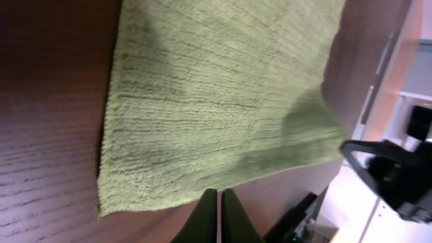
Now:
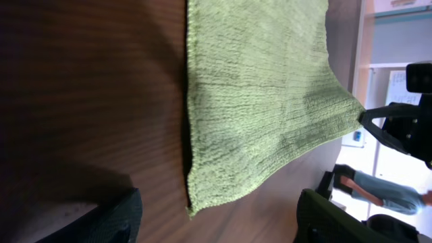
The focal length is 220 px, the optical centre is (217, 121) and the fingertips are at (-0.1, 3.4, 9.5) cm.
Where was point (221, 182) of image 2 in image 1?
[137, 191]
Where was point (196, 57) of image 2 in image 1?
[124, 69]
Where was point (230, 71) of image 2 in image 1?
[173, 86]
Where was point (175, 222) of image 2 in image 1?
[79, 218]
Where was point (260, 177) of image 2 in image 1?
[197, 193]
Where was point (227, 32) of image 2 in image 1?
[175, 48]
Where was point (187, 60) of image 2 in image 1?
[111, 72]
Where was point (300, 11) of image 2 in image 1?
[294, 32]
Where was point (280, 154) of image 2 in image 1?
[235, 172]
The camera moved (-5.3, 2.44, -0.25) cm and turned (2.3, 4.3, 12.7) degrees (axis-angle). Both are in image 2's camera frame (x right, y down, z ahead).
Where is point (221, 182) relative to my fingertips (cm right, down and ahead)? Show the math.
In image 1: (137, 191)
Lens distortion: small
Without the rotation = (137, 191) rotated by (-2.3, -4.3, -12.7) degrees = (136, 221)
Disparity in x = 136 - 221 = -85 px
Pixels from centre = 136 - 217 = -81 px
Depth = (focal length * move right - pixels from centre * move ahead) / disparity = (220 * (-5.3) - (-81) * (-0.25)) / (-85) = (-1166 - 20.25) / (-85) = -1186.25 / (-85) = 14.0 cm
Right of the camera = (x - centre x) * depth / focal length = (221 - 217) * 14.0 / 220 = 0.3 cm
Down from the camera = (y - centre y) * depth / focal length = (182 - 121) * 14.0 / 220 = 3.9 cm
Offset = (right, down, depth) - fingertips = (0.3, 3.9, 14.0) - (-0.1, 3.4, 9.5) = (0.4, 0.5, 4.5) cm
Between the fingers? no
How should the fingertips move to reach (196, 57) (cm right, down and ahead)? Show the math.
In image 1: (124, 69)
Lens distortion: small
Without the rotation = (124, 69) rotated by (-2.3, -4.3, -12.7) degrees = (96, 101)
Disparity in x = 96 - 196 = -100 px
Pixels from centre = 96 - 217 = -121 px
Depth = (focal length * move right - pixels from centre * move ahead) / disparity = (220 * (-5.3) - (-121) * (-0.25)) / (-100) = (-1166 - 30.25) / (-100) = -1196.25 / (-100) = 12.0 cm
Right of the camera = (x - centre x) * depth / focal length = (196 - 217) * 12.0 / 220 = -1.1 cm
Down from the camera = (y - centre y) * depth / focal length = (57 - 121) * 12.0 / 220 = -3.5 cm
Offset = (right, down, depth) - fingertips = (-1.1, -3.5, 12.0) - (-0.1, 3.4, 9.5) = (-1.0, -6.9, 2.5) cm
Between the fingers? no
